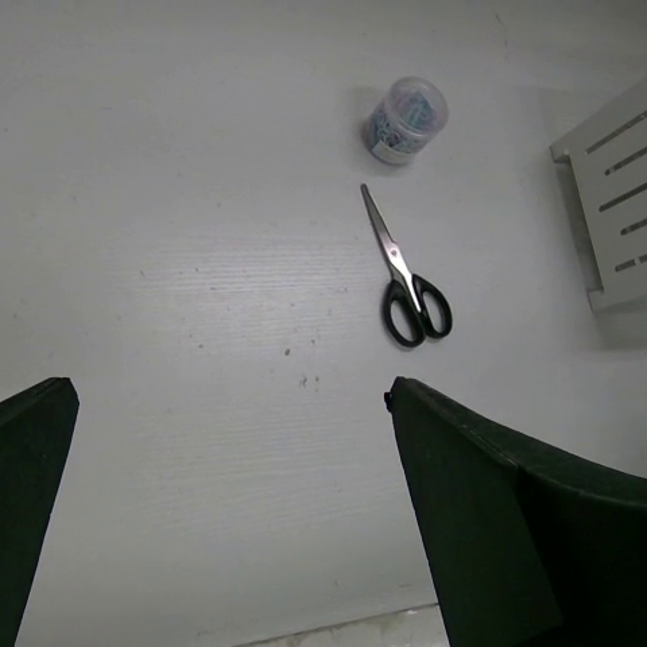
Measured from the fingertips, the scissors at pixel <398, 263> is 35.9 cm away.
